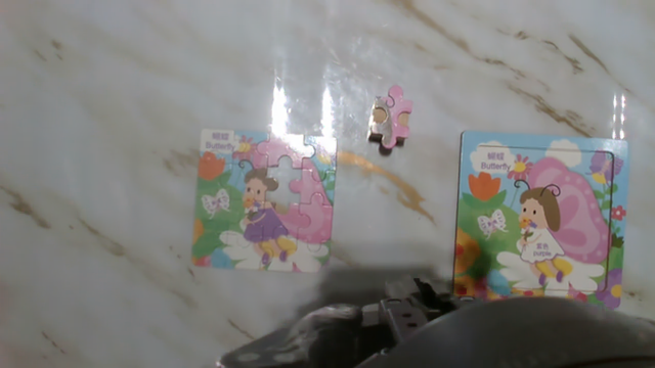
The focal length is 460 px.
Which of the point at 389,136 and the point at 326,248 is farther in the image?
the point at 326,248

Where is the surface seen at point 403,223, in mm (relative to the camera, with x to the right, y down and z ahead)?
(62, 32, 410)

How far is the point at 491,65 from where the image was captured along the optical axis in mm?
411

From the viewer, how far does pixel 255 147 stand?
408mm

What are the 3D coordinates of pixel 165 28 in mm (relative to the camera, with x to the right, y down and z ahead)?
(-148, -140, 408)

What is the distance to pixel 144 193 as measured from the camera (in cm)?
40.8

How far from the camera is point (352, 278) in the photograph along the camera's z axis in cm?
41.0

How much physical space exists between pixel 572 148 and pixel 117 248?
0.409m

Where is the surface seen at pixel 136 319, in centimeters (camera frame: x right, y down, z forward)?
(-17.2, 11.5, 40.6)

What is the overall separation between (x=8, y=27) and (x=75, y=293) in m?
0.242

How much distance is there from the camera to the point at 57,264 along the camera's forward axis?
0.405 m

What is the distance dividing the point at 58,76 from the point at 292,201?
23.1 cm

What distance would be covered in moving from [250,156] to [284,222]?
0.213 feet

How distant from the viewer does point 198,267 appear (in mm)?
407

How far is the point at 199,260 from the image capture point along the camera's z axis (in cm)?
40.7

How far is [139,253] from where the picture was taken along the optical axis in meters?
0.407

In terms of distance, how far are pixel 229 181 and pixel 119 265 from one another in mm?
121

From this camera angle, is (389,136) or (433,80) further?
(433,80)

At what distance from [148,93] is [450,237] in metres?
0.295

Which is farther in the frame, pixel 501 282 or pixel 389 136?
pixel 501 282

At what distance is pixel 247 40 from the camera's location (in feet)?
1.343
